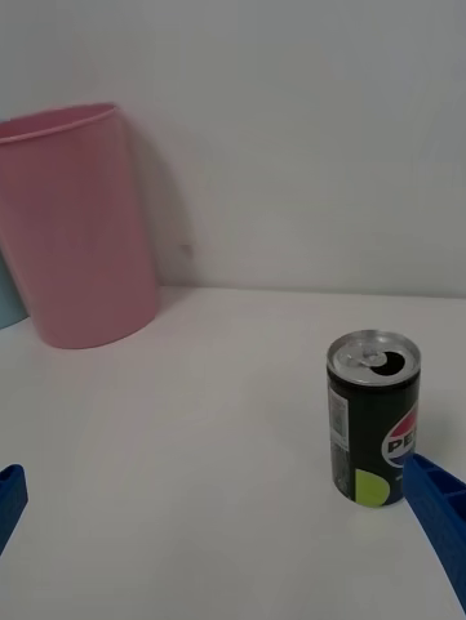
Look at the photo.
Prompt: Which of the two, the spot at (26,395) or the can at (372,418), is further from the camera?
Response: the spot at (26,395)

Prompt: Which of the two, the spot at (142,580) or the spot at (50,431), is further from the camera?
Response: the spot at (50,431)

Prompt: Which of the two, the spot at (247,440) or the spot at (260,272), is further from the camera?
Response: the spot at (260,272)

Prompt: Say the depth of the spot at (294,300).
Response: 56.7 centimetres

